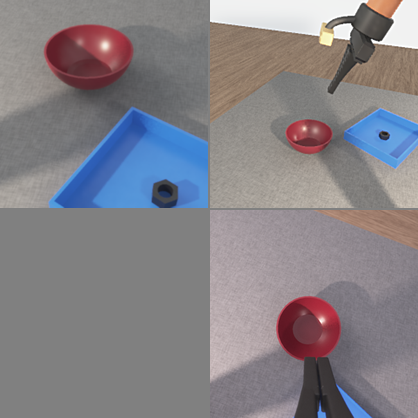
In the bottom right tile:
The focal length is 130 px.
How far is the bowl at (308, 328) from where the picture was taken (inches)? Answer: 11.1
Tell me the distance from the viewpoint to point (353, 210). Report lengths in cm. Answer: 140.5
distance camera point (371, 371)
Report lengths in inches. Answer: 11.2
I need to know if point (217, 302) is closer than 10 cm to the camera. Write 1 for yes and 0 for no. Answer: 0
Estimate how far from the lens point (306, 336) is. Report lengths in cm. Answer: 27.8
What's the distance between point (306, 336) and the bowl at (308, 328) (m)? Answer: 0.019
